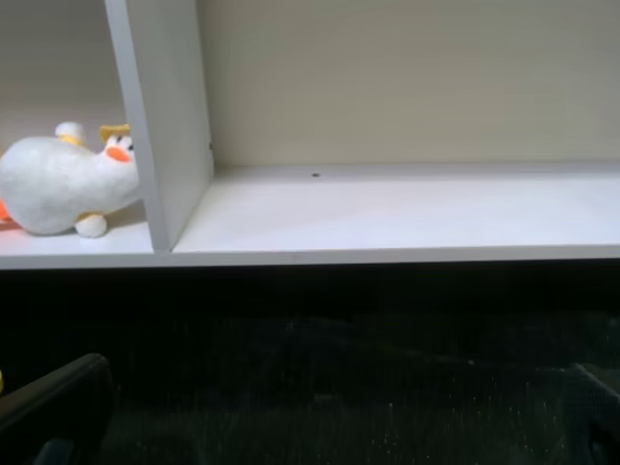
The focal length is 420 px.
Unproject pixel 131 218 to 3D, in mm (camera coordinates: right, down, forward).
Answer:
(-153, -12, 363)

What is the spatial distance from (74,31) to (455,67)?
382 mm

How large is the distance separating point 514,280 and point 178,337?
32.7 centimetres

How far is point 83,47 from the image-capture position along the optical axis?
409mm

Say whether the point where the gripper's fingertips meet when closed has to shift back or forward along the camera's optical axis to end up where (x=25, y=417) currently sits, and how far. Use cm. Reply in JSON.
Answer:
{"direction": "back", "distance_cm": 2.5}

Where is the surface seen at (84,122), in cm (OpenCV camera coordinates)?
(-23.4, -11.5, 44.0)

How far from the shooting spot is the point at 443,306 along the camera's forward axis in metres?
0.388

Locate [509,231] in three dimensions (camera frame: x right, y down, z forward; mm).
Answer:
(162, 0, 340)

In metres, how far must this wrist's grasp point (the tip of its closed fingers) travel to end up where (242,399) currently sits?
0.226

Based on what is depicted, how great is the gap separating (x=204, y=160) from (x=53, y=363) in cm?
22.1

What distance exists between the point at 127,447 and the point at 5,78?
14.68 inches

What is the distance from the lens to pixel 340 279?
435 mm

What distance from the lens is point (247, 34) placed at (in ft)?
1.399

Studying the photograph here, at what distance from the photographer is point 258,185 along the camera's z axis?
1.437ft

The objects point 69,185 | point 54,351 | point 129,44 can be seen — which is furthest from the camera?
point 54,351

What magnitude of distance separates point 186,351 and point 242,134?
246mm

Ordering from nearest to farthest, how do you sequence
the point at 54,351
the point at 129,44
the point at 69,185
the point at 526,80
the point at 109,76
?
1. the point at 129,44
2. the point at 69,185
3. the point at 54,351
4. the point at 109,76
5. the point at 526,80

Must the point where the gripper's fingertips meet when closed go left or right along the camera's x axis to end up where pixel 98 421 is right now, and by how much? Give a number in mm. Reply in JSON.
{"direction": "left", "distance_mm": 49}

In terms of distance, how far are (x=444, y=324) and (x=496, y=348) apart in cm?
4.5

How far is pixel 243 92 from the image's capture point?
45.4 cm

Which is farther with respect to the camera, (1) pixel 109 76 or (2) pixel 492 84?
(2) pixel 492 84

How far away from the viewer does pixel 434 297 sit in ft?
1.313

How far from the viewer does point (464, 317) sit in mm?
374

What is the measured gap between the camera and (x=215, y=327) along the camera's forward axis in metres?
0.371

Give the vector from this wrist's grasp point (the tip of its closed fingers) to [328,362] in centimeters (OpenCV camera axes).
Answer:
(1.3, 7.1, 23.2)

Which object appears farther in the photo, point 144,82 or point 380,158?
point 380,158
